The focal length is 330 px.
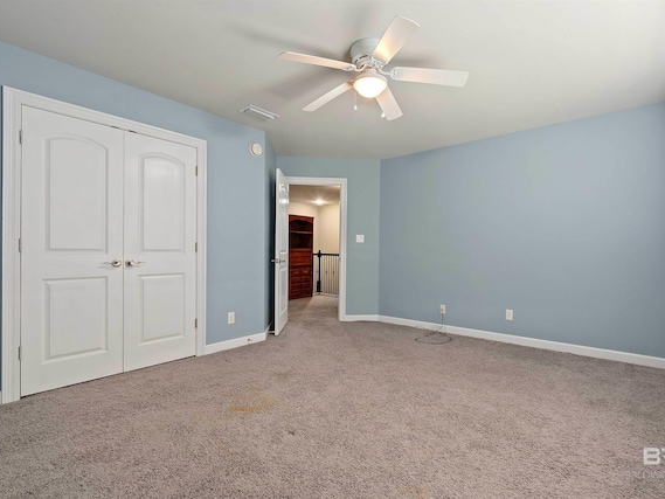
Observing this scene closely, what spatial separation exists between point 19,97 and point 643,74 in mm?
4466

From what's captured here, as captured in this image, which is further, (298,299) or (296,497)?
(298,299)

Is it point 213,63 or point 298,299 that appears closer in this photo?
point 213,63

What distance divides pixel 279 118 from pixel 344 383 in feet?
8.64

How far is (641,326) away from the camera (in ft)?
9.77

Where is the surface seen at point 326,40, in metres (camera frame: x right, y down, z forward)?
(-0.03, -1.32, 2.12)

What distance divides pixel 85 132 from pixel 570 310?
468 centimetres

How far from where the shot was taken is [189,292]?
10.8 ft

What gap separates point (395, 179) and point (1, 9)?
13.2 feet

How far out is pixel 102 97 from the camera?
108 inches

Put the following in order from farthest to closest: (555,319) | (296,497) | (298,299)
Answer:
(298,299) → (555,319) → (296,497)

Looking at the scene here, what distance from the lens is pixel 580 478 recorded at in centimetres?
149

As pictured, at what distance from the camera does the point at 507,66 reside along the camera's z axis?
92.8 inches

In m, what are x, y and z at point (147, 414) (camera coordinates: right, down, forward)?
(-1.16, 1.04, 2.16)

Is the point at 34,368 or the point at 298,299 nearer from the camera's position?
the point at 34,368

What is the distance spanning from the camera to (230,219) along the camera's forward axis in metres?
3.63

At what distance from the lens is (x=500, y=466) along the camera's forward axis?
1584mm

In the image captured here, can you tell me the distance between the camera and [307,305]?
21.5 feet

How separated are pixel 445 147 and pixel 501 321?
7.58 ft

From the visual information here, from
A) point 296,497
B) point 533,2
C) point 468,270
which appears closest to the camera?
point 296,497

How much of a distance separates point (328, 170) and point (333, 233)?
4504mm

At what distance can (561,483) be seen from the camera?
1.46 meters

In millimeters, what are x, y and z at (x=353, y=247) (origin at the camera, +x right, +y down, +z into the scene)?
(330, -34, 5053)
